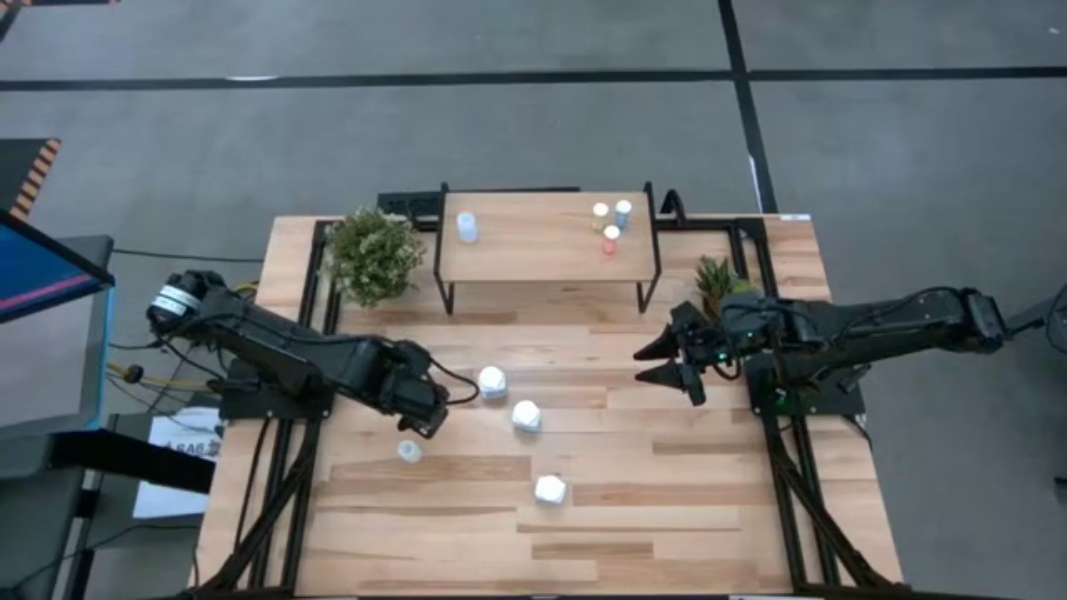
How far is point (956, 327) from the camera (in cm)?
71.6
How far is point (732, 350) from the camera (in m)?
0.79
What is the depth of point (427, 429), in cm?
81.5
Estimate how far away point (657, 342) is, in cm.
86.4
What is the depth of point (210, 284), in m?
0.66
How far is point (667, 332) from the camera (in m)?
0.85
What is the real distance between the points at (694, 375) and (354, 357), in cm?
46.0
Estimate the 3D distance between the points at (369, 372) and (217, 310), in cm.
19.3
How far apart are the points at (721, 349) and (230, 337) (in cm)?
71.6
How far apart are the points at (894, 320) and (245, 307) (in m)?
0.85
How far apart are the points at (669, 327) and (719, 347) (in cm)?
9.7
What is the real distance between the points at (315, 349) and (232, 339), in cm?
19.3
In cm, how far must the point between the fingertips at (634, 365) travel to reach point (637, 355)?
2.5
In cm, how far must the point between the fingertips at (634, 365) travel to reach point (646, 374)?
4.1
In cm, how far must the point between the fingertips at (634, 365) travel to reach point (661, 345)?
5.6
